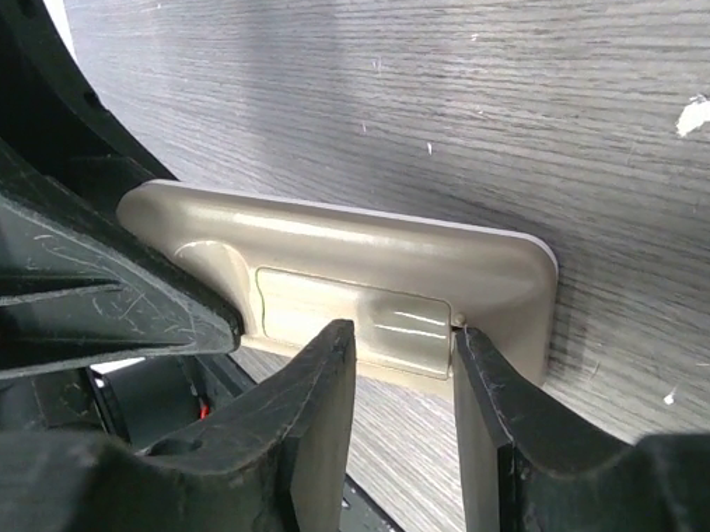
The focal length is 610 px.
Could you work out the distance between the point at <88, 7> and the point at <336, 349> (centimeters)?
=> 45.4 cm
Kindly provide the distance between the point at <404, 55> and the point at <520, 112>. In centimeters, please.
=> 4.8 cm
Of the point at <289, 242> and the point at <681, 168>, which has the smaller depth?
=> the point at <681, 168>
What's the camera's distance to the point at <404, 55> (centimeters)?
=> 17.8 cm
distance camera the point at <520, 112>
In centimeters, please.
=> 14.6 cm
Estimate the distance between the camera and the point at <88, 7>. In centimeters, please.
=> 47.6 cm
